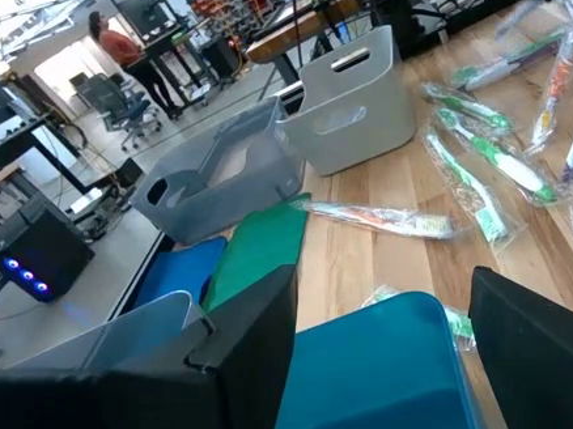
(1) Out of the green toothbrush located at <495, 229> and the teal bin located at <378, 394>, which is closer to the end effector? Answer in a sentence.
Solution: The teal bin sits closer.
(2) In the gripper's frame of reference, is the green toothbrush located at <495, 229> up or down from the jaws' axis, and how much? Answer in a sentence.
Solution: The gripper should go 5.3 cm down.
